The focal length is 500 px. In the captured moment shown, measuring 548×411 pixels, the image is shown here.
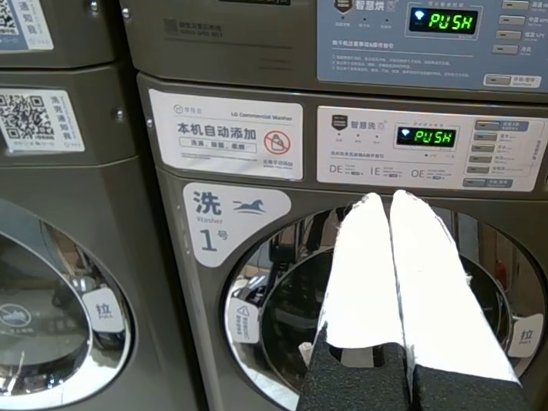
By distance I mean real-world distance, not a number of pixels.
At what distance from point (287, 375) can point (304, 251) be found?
28.6cm

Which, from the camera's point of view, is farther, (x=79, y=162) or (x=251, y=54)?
(x=79, y=162)

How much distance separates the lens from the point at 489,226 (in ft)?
2.140

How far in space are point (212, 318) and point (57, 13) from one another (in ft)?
1.597

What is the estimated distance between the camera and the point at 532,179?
59.8 cm

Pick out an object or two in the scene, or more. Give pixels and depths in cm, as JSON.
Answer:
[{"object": "control panel", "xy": [452, 29], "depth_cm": 50.9}]

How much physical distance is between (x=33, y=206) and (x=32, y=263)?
12.3 centimetres

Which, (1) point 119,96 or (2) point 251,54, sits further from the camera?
(1) point 119,96

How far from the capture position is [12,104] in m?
0.678

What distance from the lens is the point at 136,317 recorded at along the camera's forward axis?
89.9 cm

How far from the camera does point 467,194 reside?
62.4 centimetres

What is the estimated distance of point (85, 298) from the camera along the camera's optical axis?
87.2 cm

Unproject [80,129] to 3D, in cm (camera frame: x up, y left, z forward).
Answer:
(9.8, 24.5, 69.3)

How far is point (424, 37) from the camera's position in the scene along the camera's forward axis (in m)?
0.518

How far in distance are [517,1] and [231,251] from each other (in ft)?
1.602

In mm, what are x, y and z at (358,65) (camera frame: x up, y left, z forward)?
(153, -95, 549)

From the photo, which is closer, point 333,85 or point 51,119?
point 333,85

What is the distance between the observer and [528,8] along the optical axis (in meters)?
0.484
